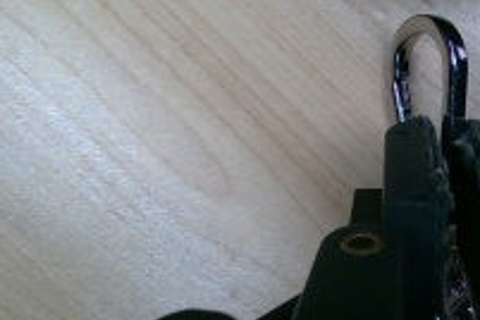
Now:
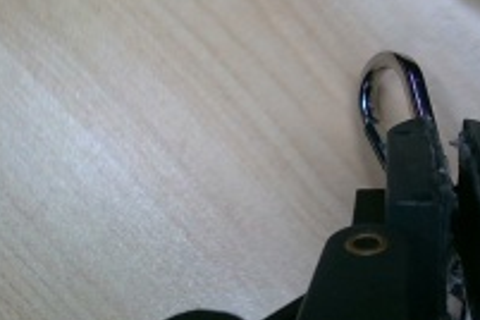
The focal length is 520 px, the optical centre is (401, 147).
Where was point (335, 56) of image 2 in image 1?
[140, 34]
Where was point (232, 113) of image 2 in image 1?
[17, 111]
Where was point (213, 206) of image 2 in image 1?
[4, 223]
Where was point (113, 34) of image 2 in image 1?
out of view
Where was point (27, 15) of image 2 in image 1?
out of view
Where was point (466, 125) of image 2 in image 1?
on the gripper
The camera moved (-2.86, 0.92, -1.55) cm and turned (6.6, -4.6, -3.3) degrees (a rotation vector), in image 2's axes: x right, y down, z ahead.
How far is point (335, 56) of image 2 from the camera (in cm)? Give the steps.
Match in image 1: (140, 34)
Lens distortion: small
Without the rotation = (140, 34) rotated by (-6.6, 4.6, 3.3) degrees = (200, 86)
Shift in x = 200 - 335 = -135 px
Pixels from centre = 200 - 401 = -201 px
Depth = (focal length * move right - pixels from centre * move ahead) / shift = (520 * (-2.86) - (-201) * (-1.55)) / (-135) = (-1487.2 - 311.55) / (-135) = -1798.75 / (-135) = 13.3 cm
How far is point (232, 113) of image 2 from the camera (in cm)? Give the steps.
Match in image 1: (17, 111)
Lens distortion: small
Without the rotation = (17, 111) rotated by (-6.6, 4.6, 3.3) degrees = (80, 152)
Shift in x = 80 - 232 = -152 px
Pixels from centre = 80 - 401 = -321 px
Depth = (focal length * move right - pixels from centre * move ahead) / shift = (520 * (-2.86) - (-321) * (-1.55)) / (-152) = (-1487.2 - 497.55) / (-152) = -1984.75 / (-152) = 13.1 cm
